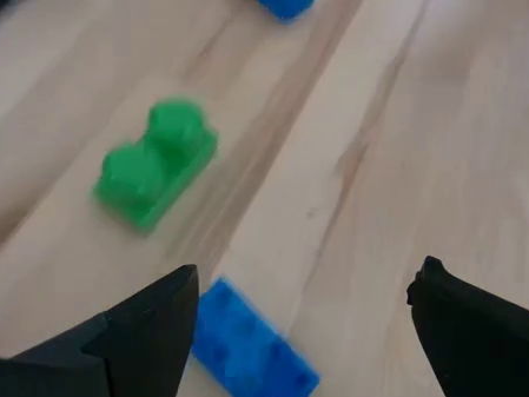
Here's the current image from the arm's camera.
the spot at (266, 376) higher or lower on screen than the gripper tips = lower
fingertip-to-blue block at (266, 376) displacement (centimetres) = 1.0 left, 5.9 down, 2.5 forward
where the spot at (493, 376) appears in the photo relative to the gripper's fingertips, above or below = below
